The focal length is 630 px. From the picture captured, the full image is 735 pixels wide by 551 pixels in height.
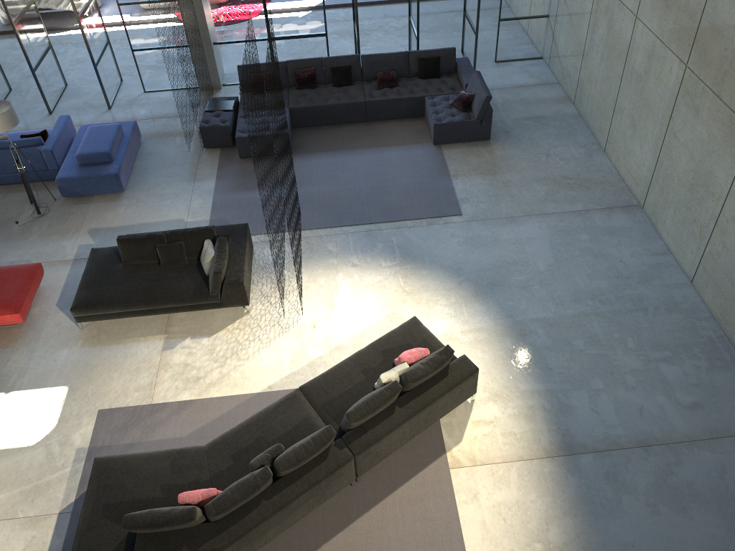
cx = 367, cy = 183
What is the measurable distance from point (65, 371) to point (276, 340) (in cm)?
242

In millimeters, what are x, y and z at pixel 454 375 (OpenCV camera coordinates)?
(873, 1924, 6307)

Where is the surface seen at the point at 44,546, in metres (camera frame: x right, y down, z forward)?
(-2.95, 3.32, 5.75)

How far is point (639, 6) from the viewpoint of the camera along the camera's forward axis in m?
8.49

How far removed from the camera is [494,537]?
5.64 m

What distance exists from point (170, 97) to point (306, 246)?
5052 millimetres

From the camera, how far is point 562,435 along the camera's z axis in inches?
251

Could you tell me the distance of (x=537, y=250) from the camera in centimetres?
839

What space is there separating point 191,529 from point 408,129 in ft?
23.0

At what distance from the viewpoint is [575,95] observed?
432 inches

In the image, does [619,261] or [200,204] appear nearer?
[619,261]

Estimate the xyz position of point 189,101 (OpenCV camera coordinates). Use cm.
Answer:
(-304, -140, 1077)

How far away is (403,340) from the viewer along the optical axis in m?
6.85

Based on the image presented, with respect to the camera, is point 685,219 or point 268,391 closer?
point 268,391

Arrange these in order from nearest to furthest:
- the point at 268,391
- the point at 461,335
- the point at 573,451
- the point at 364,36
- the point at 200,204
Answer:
the point at 573,451 → the point at 268,391 → the point at 461,335 → the point at 200,204 → the point at 364,36

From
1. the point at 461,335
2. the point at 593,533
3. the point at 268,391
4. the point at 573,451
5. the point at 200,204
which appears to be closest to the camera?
the point at 593,533

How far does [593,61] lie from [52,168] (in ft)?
28.7

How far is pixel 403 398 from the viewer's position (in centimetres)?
613

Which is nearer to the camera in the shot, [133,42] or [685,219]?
[685,219]

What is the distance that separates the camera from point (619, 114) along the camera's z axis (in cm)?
937

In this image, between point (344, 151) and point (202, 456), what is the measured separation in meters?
5.49

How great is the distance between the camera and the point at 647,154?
28.3 feet

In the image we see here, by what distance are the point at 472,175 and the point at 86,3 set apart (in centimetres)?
730
